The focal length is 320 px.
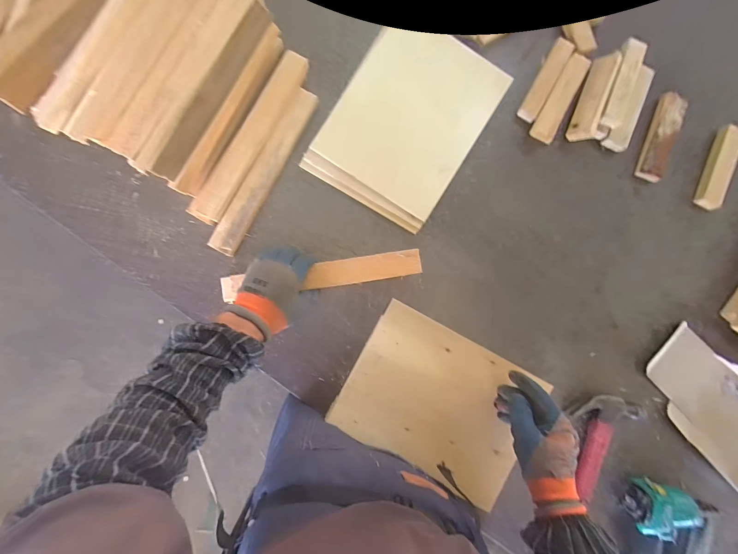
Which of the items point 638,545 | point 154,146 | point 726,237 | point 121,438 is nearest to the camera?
point 121,438

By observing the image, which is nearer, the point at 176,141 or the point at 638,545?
the point at 176,141

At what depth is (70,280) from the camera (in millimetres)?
1342

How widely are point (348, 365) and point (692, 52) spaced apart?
3.350ft

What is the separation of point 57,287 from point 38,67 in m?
1.25

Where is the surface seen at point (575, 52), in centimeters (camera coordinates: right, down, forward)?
(37.1, -40.2, 58.3)

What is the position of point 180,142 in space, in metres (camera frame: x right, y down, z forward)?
(-0.282, -0.201, 0.487)

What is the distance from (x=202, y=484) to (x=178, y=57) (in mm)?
1447

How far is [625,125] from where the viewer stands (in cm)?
56.9

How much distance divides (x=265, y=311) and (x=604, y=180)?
24.59 inches

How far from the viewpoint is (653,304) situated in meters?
0.57

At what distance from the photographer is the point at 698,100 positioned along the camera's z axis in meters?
0.74

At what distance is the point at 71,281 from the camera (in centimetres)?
133.9

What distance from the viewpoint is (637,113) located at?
574 mm

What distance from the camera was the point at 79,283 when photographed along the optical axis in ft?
4.40

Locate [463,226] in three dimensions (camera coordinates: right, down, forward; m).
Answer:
(0.165, -0.088, 0.567)

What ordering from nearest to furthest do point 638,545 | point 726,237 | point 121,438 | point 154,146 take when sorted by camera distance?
point 121,438, point 154,146, point 638,545, point 726,237

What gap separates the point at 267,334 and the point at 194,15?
0.44m

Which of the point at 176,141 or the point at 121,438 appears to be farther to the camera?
the point at 176,141

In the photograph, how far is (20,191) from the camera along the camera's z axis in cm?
54.1

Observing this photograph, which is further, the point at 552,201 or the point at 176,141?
the point at 552,201

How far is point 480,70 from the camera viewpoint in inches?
22.39

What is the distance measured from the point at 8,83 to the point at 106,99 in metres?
0.16
